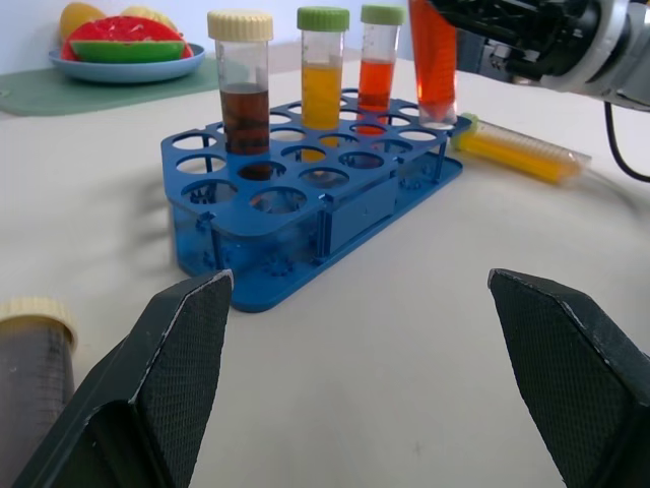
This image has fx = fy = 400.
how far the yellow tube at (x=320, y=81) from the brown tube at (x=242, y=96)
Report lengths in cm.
Approx. 7 centimetres.
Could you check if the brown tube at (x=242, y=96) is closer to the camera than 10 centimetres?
No.
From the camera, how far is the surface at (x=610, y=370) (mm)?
Approx. 61 millimetres.
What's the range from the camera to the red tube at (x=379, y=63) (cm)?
Approx. 32 centimetres.
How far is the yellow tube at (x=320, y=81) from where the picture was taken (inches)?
Approx. 11 inches.
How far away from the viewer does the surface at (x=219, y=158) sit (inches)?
Approx. 10 inches.
